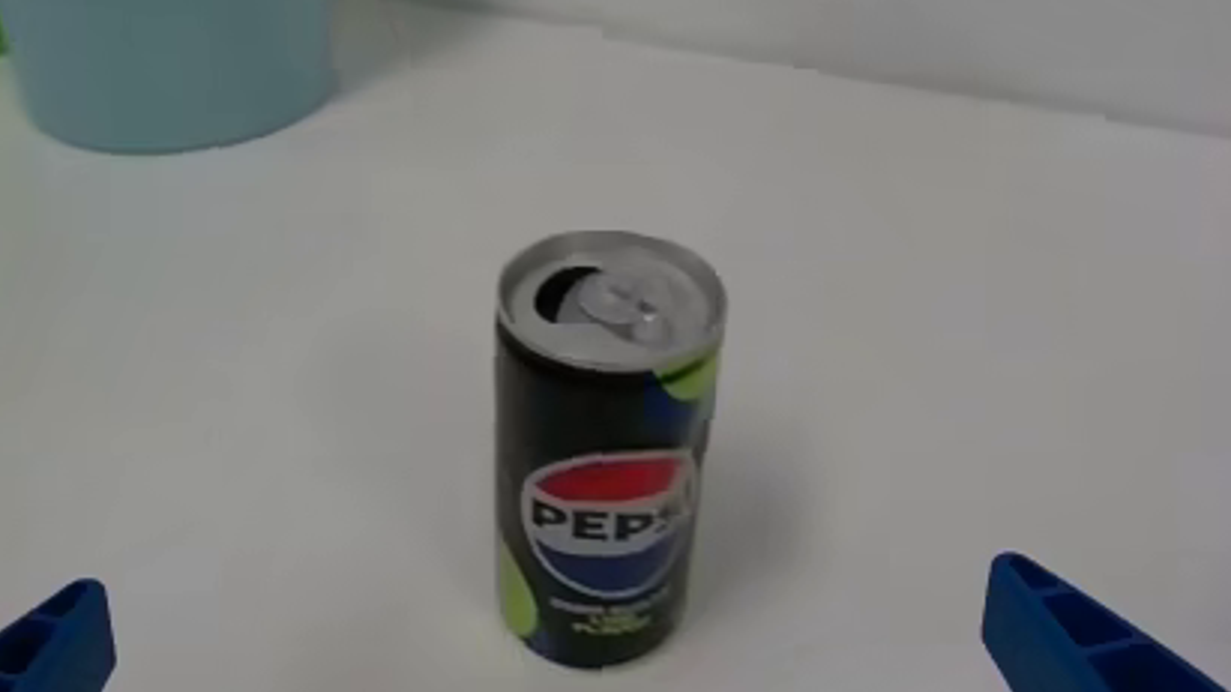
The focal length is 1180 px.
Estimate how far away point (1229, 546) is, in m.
0.34
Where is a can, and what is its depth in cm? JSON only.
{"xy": [600, 375], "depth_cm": 24.7}
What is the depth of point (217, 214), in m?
0.48
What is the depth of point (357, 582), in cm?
32.5
